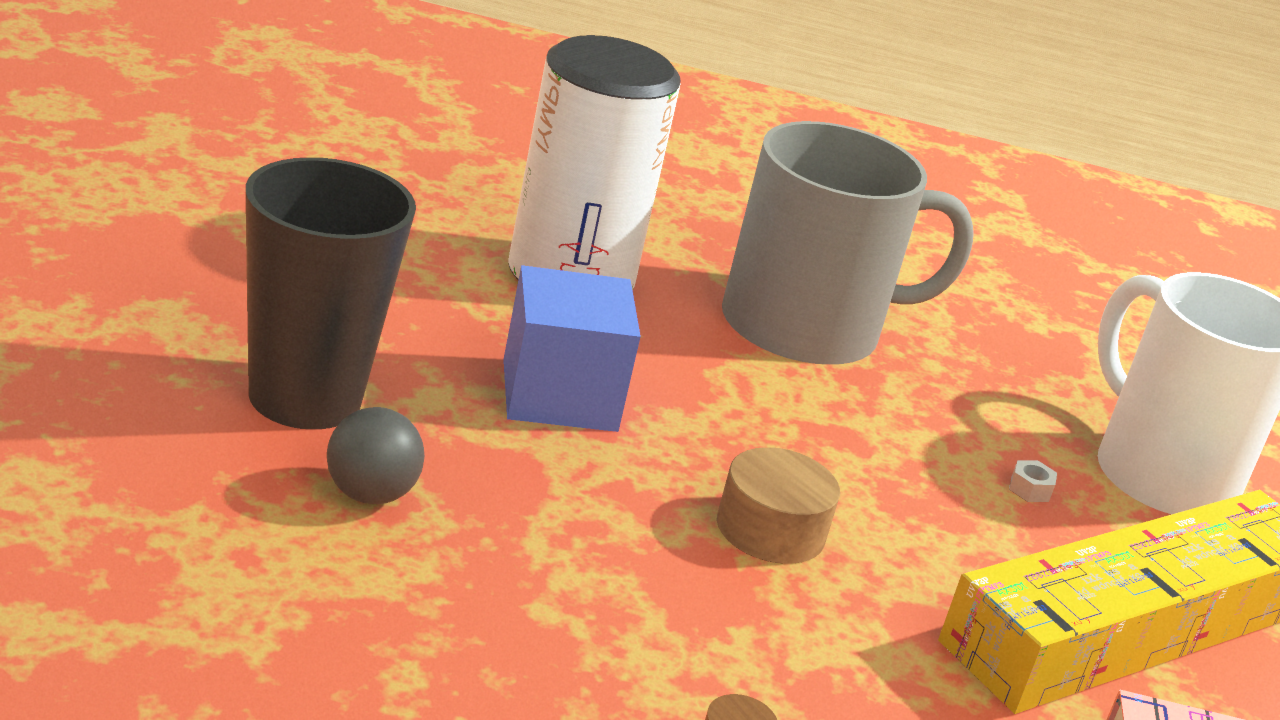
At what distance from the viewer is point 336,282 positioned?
793 mm

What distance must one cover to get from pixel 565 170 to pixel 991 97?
2480 millimetres

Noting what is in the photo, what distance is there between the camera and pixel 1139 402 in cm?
91.4

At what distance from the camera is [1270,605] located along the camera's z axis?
2.771ft

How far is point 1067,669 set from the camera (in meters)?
0.772

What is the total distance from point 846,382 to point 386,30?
0.430 m

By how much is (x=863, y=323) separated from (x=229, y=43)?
43.9 centimetres

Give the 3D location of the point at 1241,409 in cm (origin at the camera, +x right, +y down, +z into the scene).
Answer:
(27.5, 2.3, 88.9)

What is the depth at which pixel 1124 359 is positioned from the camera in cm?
104.5

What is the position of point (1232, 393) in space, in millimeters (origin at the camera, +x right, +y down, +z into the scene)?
(269, 15, 885)

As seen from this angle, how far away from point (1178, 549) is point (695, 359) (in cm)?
25.2

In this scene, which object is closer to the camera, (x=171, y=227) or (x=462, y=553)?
(x=462, y=553)

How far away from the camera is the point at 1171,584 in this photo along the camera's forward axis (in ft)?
2.637

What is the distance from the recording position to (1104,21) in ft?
12.376

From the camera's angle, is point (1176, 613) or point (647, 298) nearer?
point (1176, 613)

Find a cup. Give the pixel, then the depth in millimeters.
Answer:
[319,284], 792 millimeters

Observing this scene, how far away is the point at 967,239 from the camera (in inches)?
38.97

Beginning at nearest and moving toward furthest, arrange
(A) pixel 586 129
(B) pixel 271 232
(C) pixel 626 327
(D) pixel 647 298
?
(B) pixel 271 232 → (C) pixel 626 327 → (A) pixel 586 129 → (D) pixel 647 298
